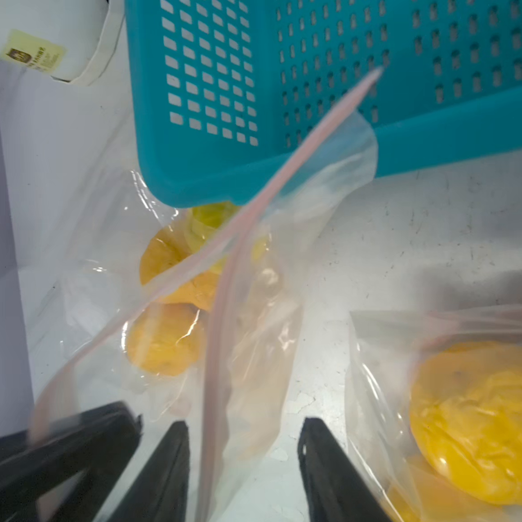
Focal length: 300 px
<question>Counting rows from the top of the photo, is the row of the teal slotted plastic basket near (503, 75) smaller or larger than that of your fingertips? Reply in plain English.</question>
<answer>The row number is smaller for the teal slotted plastic basket near (503, 75).</answer>
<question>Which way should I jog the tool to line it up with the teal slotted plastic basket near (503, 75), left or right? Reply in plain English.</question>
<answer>To center on the teal slotted plastic basket, the arm must translate right.</answer>
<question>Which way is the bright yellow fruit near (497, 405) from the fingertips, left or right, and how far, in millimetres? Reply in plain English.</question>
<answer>The lateral move that lines the hand up with the bright yellow fruit near (497, 405) is 108 millimeters right.</answer>
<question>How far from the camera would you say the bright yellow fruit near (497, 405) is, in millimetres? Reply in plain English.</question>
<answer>The distance from the camera to the bright yellow fruit near (497, 405) comes out to 130 millimeters.</answer>
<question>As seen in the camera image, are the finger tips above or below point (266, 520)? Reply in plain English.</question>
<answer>The finger tips appear above point (266, 520) in the camera image.</answer>
